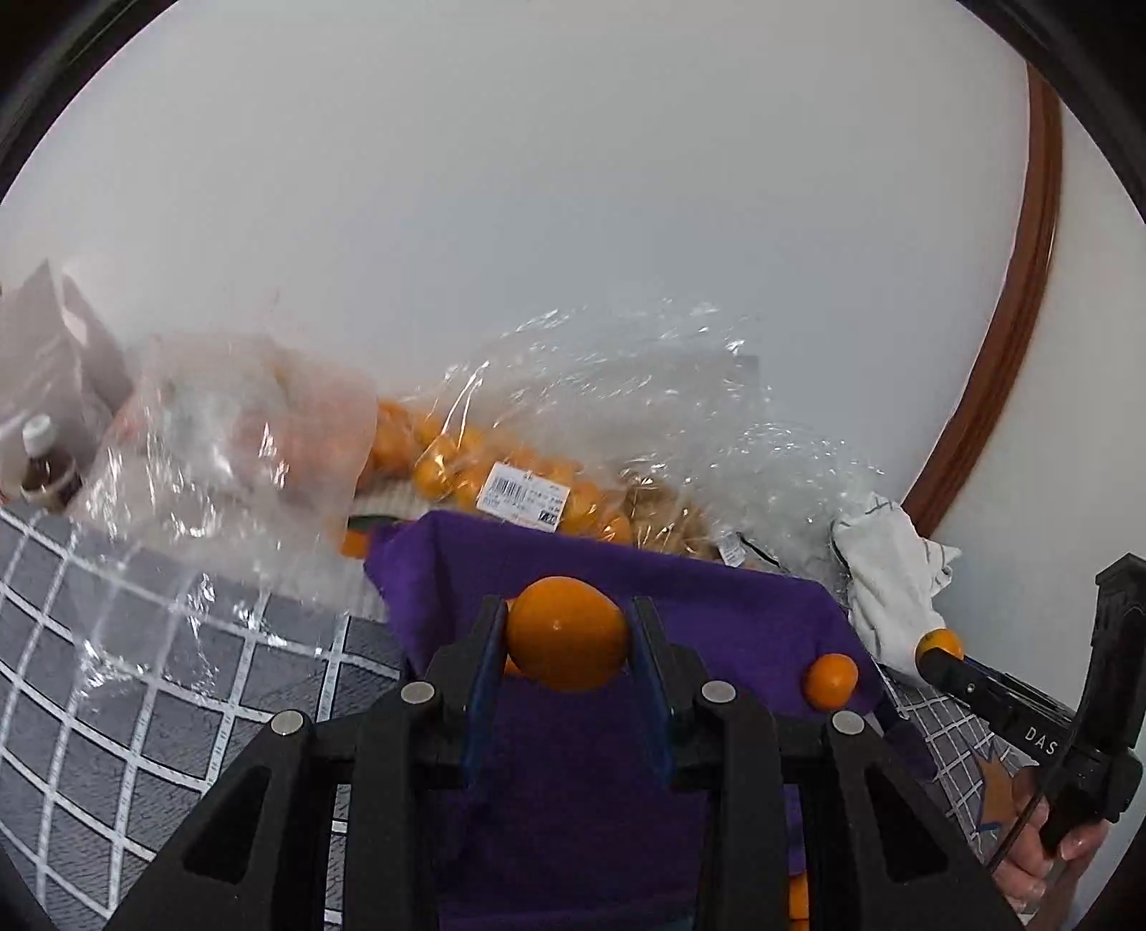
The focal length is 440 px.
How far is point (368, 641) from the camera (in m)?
0.189
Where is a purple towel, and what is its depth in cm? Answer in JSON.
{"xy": [566, 832], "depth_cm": 14.4}
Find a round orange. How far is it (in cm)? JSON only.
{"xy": [566, 634], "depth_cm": 10.6}
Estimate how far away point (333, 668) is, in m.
0.168
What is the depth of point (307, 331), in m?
0.306
